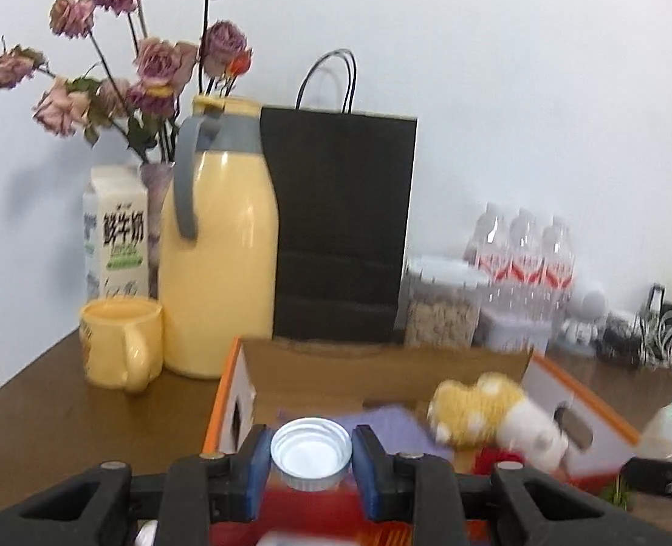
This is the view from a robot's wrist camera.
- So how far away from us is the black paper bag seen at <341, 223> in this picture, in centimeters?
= 61.6
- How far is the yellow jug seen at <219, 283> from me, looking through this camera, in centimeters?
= 47.7
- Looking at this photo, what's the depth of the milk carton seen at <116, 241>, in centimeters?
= 53.8
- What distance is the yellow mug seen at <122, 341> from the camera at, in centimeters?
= 42.2
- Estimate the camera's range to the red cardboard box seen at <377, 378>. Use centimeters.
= 46.7
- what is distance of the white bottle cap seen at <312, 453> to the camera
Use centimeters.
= 13.4
